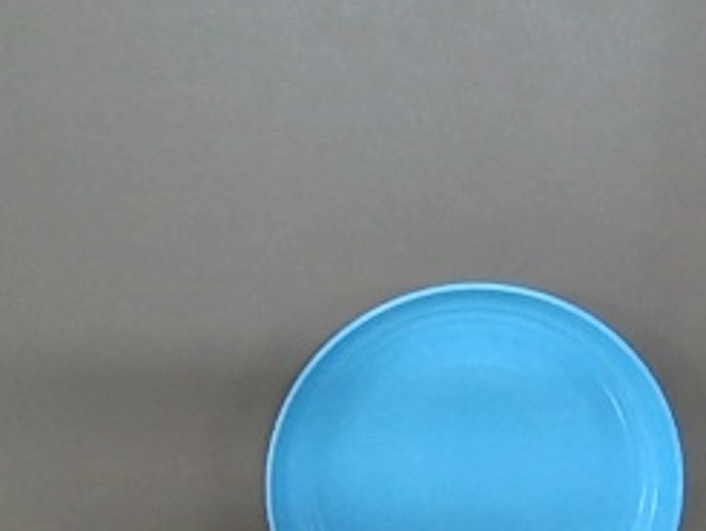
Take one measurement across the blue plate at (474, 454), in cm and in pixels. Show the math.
Actual size ≈ 19.5 cm
Edges: (268, 485), (681, 485)
Size in the image = 681 − 268 = 413 px
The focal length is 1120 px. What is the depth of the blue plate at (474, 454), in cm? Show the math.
Depth = focal length × actual size ÷ size in the image = 1120 × 19.5 ÷ 413 = 52.9 cm
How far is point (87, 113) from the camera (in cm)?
51.2
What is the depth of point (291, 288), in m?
0.528
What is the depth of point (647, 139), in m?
0.523
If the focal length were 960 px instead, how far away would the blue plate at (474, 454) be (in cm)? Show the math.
Depth = focal length × actual size ÷ size in the image = 960 × 19.5 ÷ 413 = 45.3 cm
